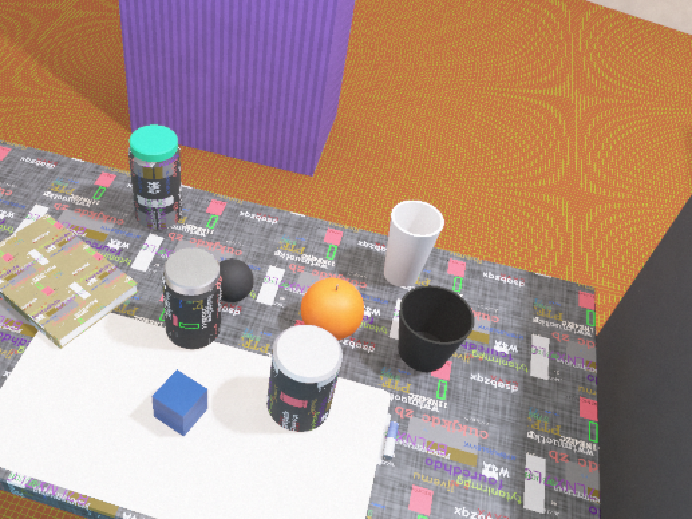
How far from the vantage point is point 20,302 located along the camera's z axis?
0.851 m

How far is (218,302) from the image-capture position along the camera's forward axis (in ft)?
2.724

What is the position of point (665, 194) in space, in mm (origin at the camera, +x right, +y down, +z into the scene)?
(1005, -205, 2411)

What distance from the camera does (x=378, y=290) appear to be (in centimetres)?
97.5

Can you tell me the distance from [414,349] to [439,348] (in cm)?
3.4

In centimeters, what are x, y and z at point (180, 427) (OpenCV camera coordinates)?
(-18.1, 18.5, 77.4)

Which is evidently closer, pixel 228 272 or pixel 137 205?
pixel 228 272

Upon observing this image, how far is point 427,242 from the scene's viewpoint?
36.01 inches

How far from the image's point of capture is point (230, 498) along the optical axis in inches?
29.38

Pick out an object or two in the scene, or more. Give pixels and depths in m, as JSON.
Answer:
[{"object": "book", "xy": [54, 280], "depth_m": 0.883}, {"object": "cup", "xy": [410, 246], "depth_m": 0.918}, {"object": "can", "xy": [303, 377], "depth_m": 0.733}]

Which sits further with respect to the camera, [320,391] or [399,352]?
[399,352]

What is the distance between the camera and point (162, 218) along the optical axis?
972mm

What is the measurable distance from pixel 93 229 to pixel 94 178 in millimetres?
108

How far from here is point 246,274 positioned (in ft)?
2.940

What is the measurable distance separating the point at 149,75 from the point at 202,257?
1451 millimetres

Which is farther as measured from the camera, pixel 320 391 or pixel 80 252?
pixel 80 252

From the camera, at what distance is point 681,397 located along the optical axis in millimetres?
798

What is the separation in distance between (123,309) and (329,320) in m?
0.265
